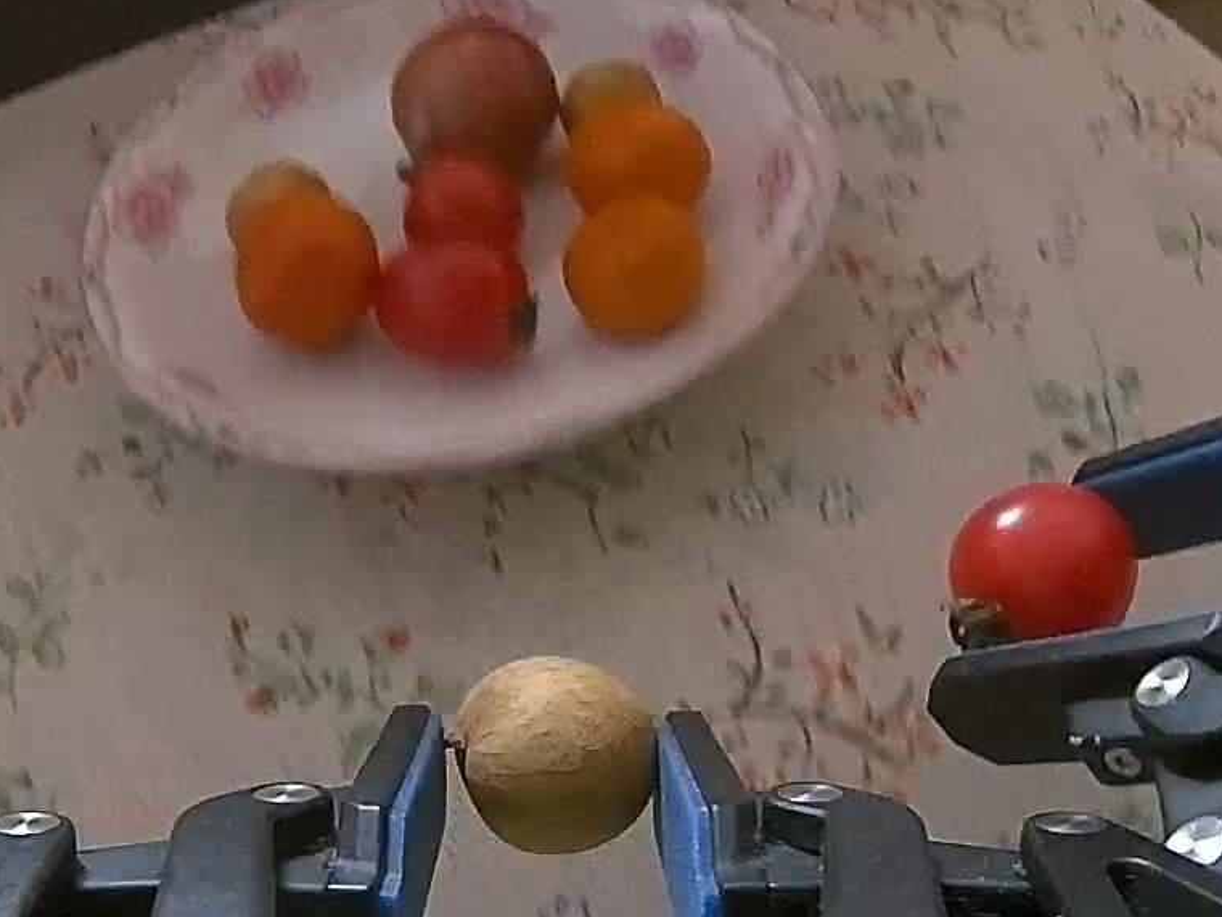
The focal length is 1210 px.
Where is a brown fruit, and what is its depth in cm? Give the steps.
Position in the image: (560, 752)
Endpoints: (553, 657), (553, 855)
Span in the image = 855 - 657 = 198 px
Physical span ≈ 2.6 cm
Distance from the camera = focal length × physical span / span in the image = 1210 × 2.6 / 198 = 15.9 cm
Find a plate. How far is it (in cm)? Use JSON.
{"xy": [176, 375], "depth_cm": 25.3}
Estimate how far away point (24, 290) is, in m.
0.317
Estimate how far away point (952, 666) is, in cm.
16.3
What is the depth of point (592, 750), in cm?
14.7
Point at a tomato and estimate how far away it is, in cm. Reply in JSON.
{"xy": [1041, 563], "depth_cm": 16.5}
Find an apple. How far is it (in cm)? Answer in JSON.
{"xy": [478, 89], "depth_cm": 28.8}
